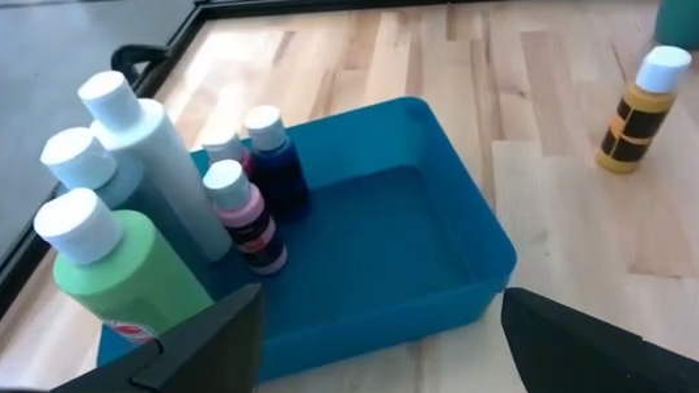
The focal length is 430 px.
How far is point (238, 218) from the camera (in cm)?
28.7
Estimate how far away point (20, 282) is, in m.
0.369
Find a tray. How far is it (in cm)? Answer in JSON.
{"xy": [397, 271], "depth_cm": 32.9}
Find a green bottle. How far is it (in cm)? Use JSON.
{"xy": [121, 270], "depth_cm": 18.9}
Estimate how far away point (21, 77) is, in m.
2.455
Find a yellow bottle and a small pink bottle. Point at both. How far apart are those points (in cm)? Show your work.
Yellow bottle: at (647, 101), depth ≈ 30.7 cm
Small pink bottle: at (233, 193), depth ≈ 27.3 cm
Gap across the image ≈ 30.1 cm
Depth gap = 30.7 - 27.3 = 3.4 cm
Total distance = √(gap across the image² + depth gap²) = √(30.1² + 3.4²) = 30.3 cm
